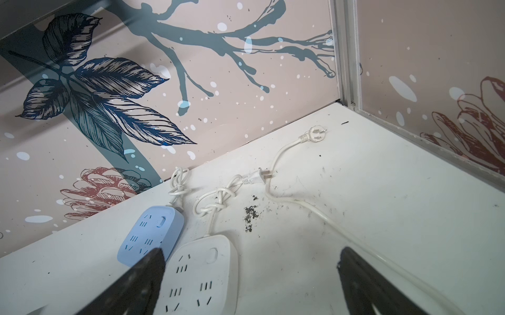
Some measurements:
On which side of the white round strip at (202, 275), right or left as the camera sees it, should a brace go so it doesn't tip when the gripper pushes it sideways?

Left

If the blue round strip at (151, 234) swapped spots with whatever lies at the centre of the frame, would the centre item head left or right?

Left

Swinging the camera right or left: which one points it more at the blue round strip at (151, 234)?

Left

